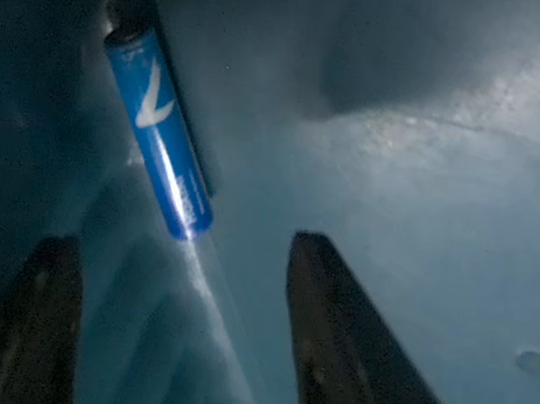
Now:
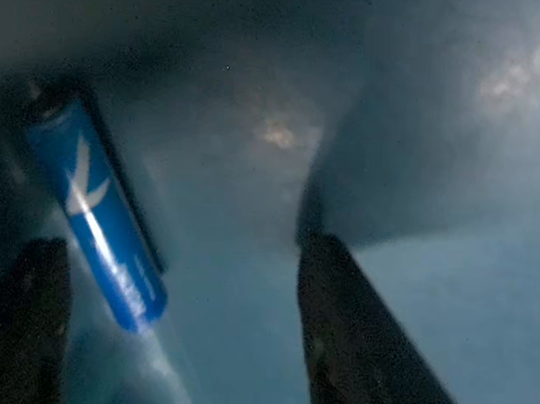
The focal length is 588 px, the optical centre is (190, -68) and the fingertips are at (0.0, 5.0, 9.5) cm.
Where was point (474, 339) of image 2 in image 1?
[482, 271]
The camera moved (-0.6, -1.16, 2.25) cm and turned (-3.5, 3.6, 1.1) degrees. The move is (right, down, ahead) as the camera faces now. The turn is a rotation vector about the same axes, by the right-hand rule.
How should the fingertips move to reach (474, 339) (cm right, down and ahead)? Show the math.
In image 1: (482, 271)
Lens distortion: small
With the camera's turn undone = (482, 271) rotated by (3.5, -3.6, -1.1) degrees = (435, 211)
Disparity in y = 211 − 339 = -128 px
Pixels from centre = 211 − (-68) = 279 px
Depth = (focal length × move down − pixels from centre × move ahead) / disparity = (588 × (-1.16) − 279 × 2.25) / (-128) = (-682.08 − 627.75) / (-128) = -1309.83 / (-128) = 10.2 cm
Right of the camera ≈ 4.9 cm
Down from the camera ≈ 6.7 cm
From the fingertips = (right, down, depth) − fingertips = (4.9, 6.7, 10.2) − (0.0, 5.0, 9.5) = (4.9, 1.7, 0.7) cm
Is that point where the fingertips would close? maybe
